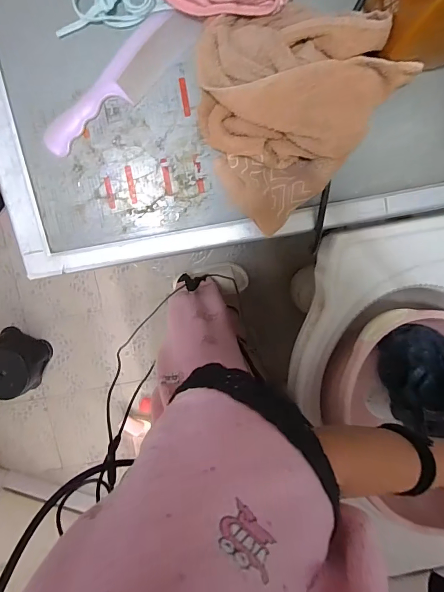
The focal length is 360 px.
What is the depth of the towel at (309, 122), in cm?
35.7
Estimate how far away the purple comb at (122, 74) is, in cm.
38.2
